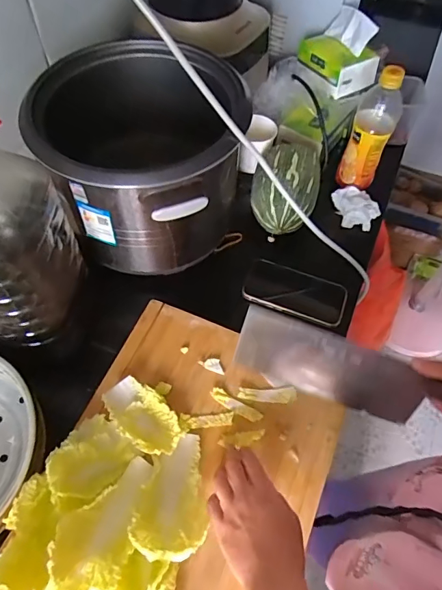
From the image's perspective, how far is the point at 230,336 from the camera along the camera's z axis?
23.22 inches

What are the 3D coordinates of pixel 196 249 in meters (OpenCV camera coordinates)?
(-0.038, -0.070, 0.670)

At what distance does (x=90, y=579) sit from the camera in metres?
0.391

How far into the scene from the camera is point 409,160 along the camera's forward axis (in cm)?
154.9

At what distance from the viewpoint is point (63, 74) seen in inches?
20.78

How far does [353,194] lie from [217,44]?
0.323m

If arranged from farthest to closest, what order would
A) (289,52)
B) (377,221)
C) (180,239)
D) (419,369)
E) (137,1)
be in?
(289,52)
(377,221)
(180,239)
(419,369)
(137,1)

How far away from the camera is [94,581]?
1.273ft

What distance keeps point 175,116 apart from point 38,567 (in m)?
0.604

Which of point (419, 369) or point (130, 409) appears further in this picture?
point (130, 409)

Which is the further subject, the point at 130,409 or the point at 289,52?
the point at 289,52

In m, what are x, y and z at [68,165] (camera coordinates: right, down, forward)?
(-0.164, -0.138, 0.462)

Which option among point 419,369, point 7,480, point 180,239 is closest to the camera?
point 419,369

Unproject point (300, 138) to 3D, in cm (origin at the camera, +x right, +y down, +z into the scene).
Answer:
(13.8, -27.2, 75.6)

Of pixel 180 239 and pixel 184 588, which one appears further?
pixel 180 239

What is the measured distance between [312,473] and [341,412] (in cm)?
8.1

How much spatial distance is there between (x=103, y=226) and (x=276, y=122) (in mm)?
375

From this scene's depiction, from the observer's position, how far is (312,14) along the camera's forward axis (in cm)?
81.3

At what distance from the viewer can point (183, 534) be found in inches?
17.25

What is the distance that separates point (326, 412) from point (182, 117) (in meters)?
0.481

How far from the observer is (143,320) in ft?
2.014

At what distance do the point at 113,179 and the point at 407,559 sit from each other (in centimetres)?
43.5

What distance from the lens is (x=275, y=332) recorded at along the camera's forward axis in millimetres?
464
